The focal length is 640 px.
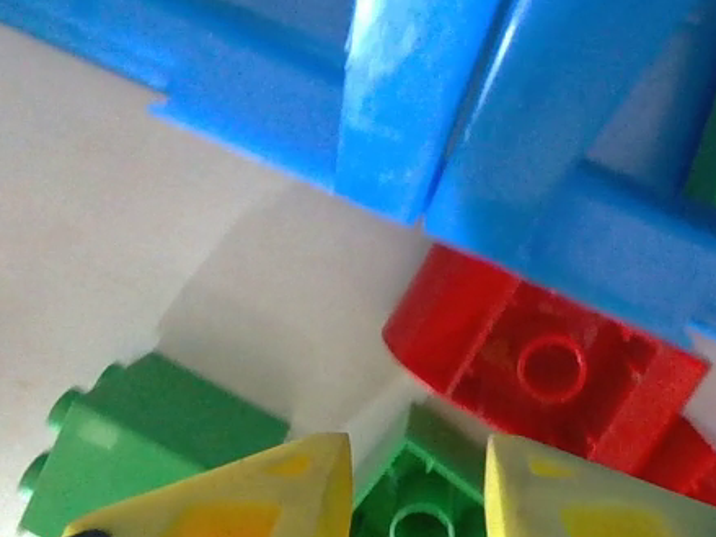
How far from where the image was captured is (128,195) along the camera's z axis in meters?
0.153

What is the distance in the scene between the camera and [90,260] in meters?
0.157

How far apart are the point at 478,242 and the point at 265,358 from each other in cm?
8.4

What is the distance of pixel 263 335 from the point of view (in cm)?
15.3

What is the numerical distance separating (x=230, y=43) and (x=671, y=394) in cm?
10.1

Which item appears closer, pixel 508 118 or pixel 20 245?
pixel 508 118

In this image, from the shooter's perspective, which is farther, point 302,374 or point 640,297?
point 302,374

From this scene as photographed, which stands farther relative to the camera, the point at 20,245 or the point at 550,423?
the point at 20,245

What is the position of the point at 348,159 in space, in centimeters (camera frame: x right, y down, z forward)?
(-0.1, -1.3, 7.7)

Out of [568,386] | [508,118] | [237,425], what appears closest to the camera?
[508,118]

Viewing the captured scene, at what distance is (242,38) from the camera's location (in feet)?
0.280

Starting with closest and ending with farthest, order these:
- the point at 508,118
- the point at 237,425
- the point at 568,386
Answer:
the point at 508,118 < the point at 568,386 < the point at 237,425

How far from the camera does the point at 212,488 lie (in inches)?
3.00

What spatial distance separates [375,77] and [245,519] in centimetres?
5.1

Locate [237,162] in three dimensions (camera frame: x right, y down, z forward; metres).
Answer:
(-0.027, -0.024, 0.147)

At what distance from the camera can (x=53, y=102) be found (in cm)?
15.2

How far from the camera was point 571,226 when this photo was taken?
3.24 inches

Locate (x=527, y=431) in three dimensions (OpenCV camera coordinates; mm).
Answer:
(33, 32, 125)

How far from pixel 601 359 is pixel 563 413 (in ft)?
0.043

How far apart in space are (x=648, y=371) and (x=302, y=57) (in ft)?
0.280

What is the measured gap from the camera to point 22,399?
0.548 ft

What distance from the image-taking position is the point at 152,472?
128mm
